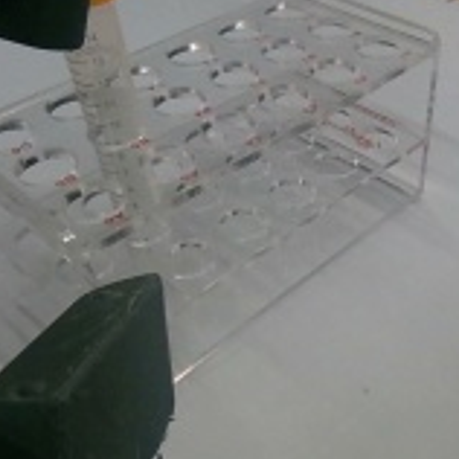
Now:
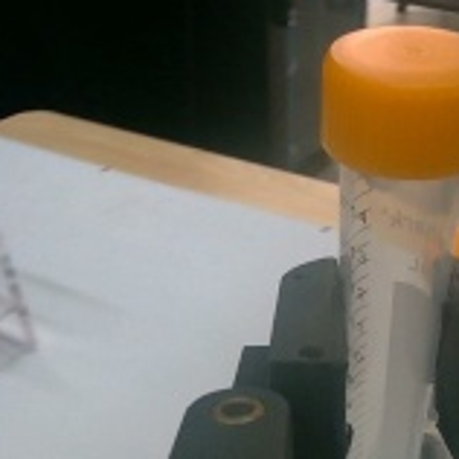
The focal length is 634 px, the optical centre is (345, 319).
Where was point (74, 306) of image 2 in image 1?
[454, 155]
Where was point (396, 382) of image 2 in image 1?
moved
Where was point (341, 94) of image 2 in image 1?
moved
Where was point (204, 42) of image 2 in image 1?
out of view
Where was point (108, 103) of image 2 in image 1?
out of view
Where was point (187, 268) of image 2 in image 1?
out of view
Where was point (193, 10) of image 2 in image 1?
out of view
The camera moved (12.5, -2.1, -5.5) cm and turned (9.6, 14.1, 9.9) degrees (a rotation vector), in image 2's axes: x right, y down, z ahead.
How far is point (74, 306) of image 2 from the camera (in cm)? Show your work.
Match in image 1: (454, 155)
Lens distortion: small
Corrected for the turn = (454, 155) rotated by (-9.6, -14.1, -9.9) degrees = (277, 263)
Disparity in x = 277 - 74 = 203 px
Pixels from centre = 277 - 345 = -68 px
Depth = (focal length × move right - pixels from centre × move ahead) / disparity = (634 × 12.5 - (-68) × (-5.5)) / 203 = (7925 - 374) / 203 = 7551 / 203 = 37.2 cm
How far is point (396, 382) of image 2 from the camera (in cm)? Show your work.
Match in image 1: it moved, so can't triangulate
Estimated depth ≈ 9.0 cm
